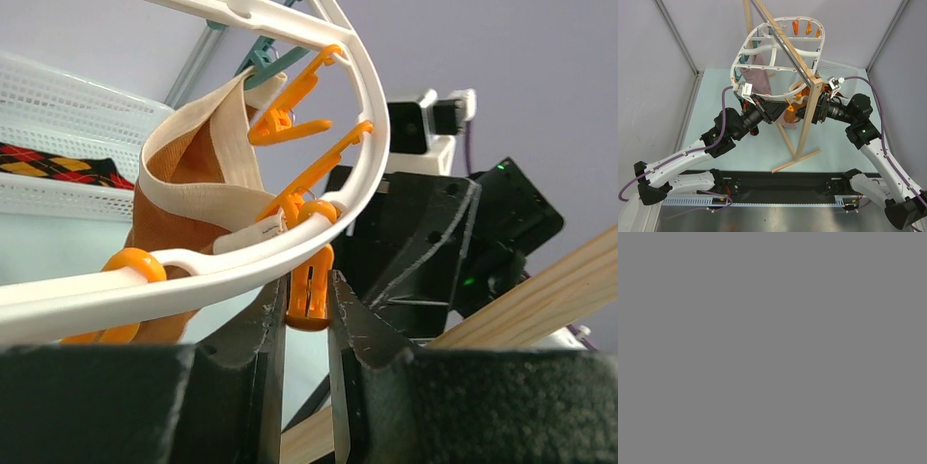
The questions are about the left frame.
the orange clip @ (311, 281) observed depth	139 mm
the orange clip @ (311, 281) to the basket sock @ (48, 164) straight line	624 mm
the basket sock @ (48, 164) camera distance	596 mm
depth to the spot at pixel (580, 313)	169 mm
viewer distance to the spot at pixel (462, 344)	199 mm
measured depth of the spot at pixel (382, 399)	46 mm
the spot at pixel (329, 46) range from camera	194 mm
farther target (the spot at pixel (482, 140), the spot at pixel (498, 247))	the spot at pixel (482, 140)
